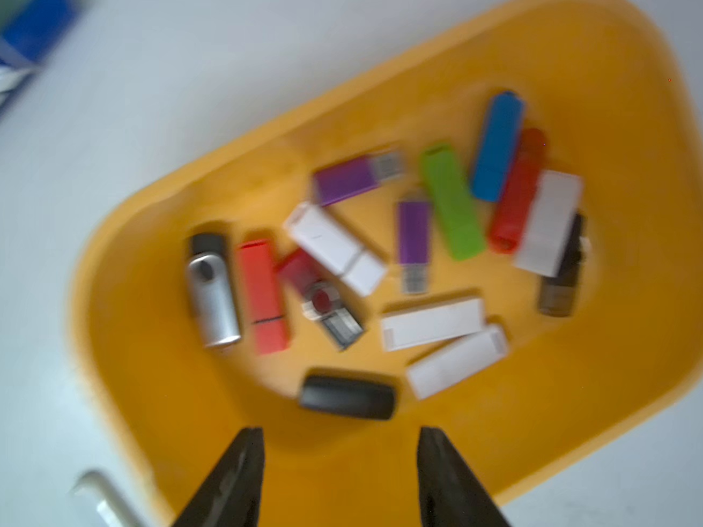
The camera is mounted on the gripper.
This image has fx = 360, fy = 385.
How far apart are the spot at pixel 298,502 and the spot at pixel 520,362 in real space, point to point? -> Approx. 13.7 cm
Work out how far the spot at pixel 7,0 is from the camera's viewpoint. -> Approx. 14.3 cm
Between the spot at pixel 668,357 and the spot at pixel 678,409, what's the distance? -> Approx. 11.0 cm
How much distance separates the camera from the spot at pixel 678,409? -> Approx. 24.5 cm
What's the as-the-crow-flies distance from the spot at pixel 170,432 to the spot at pixel 7,0? -> Approx. 18.7 cm
the depth at the spot at pixel 668,357? -> Approx. 17.1 cm
How far does the spot at pixel 298,502 lie from the point of view of this shot? -> Approx. 18.8 cm
